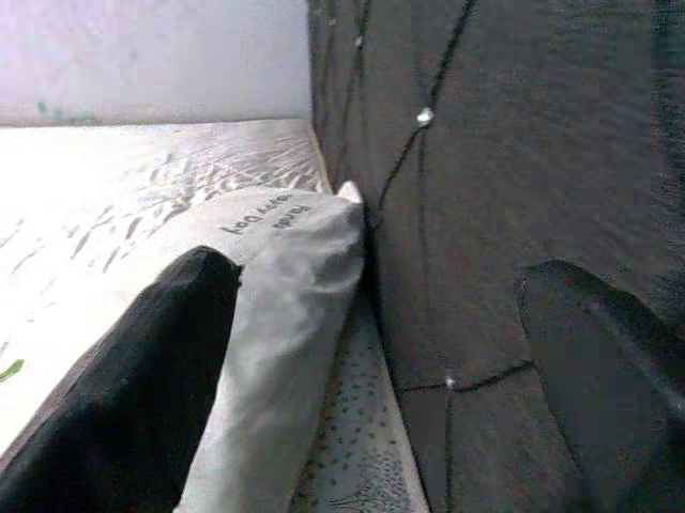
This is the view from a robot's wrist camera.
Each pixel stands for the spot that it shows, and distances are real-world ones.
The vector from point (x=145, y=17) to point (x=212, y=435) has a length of 133.9 centimeters.
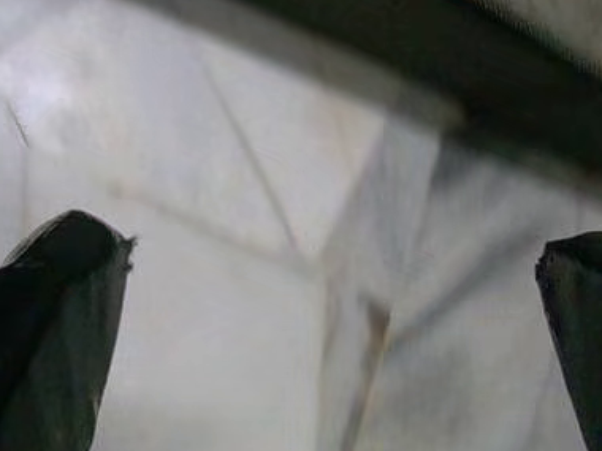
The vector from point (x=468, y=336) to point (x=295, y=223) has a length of 28.7 centimeters.
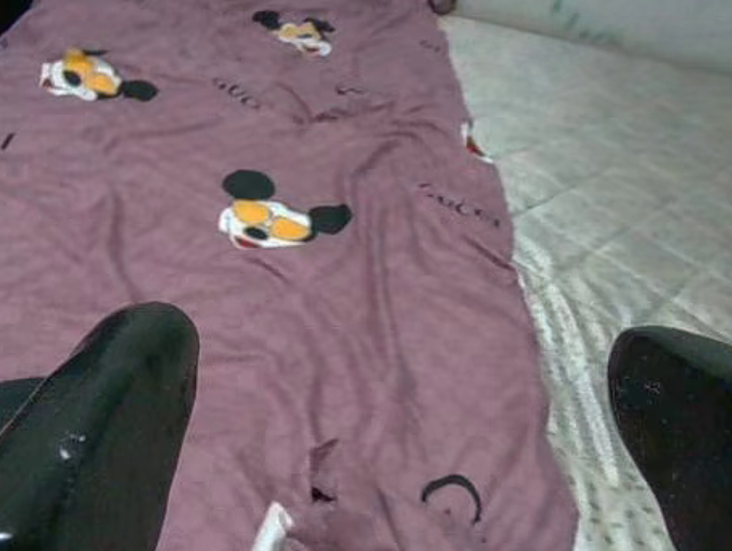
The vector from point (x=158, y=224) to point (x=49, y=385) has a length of 57.5 centimeters.
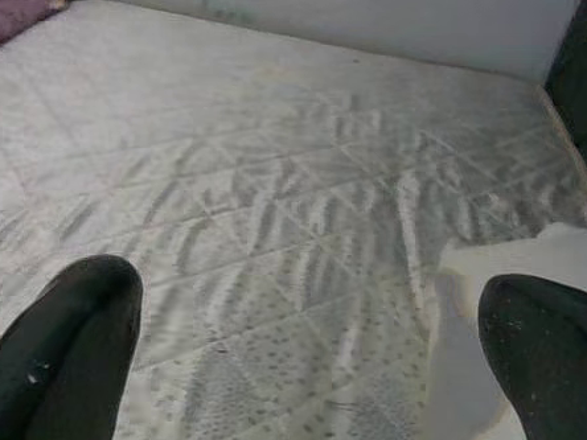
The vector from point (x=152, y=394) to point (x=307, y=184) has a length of 41.2 centimeters.
